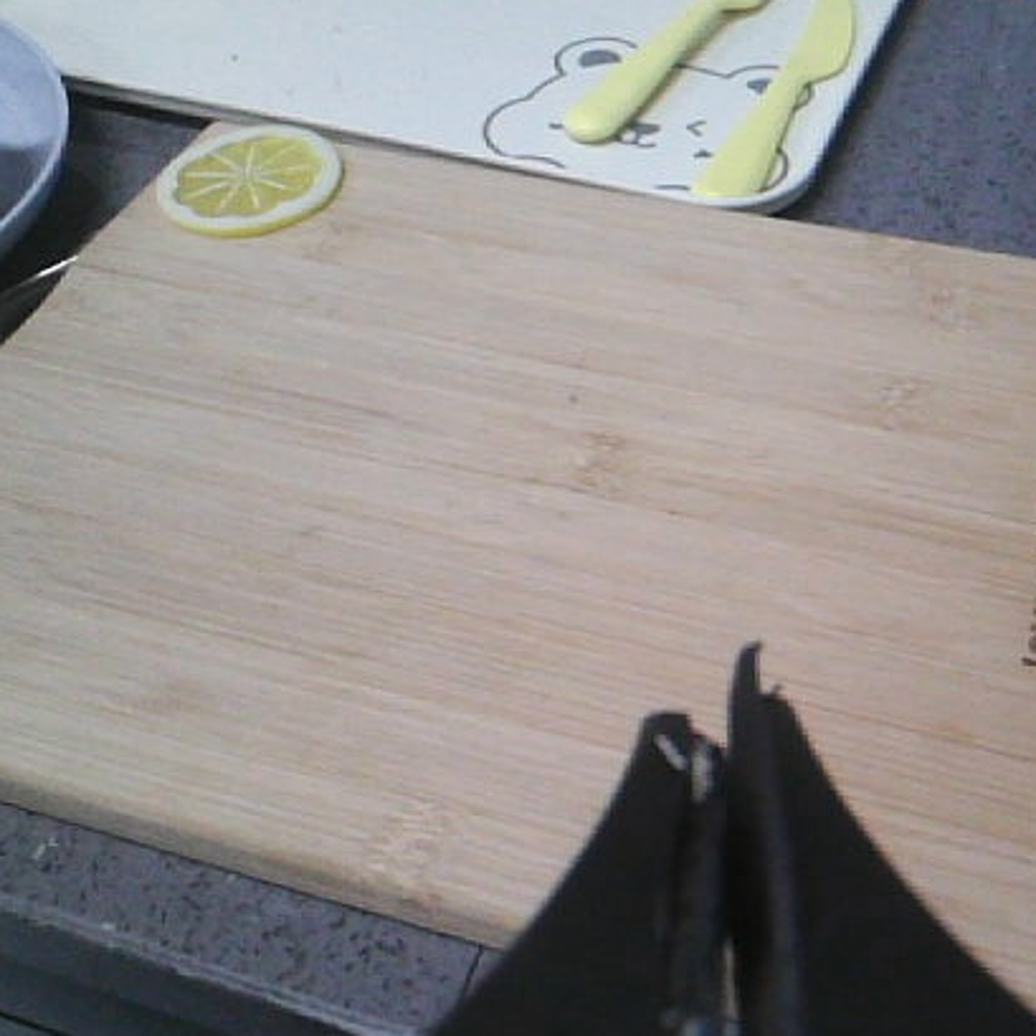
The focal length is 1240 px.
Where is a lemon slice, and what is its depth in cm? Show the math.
Pixel: (264, 176)
Opposite edges: (157, 199), (341, 162)
Size in the image = √((341 - 157)² + (199 - 162)²) = 188 px
True size ≈ 5.9 cm
Depth = focal length × true size / size in the image = 1240 × 5.9 / 188 = 38.9 cm
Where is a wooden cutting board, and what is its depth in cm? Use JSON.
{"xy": [320, 543], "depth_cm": 31.2}
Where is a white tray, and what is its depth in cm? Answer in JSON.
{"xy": [439, 21], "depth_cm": 51.9}
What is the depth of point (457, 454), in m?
0.332
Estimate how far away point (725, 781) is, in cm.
9.6
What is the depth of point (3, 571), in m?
0.307
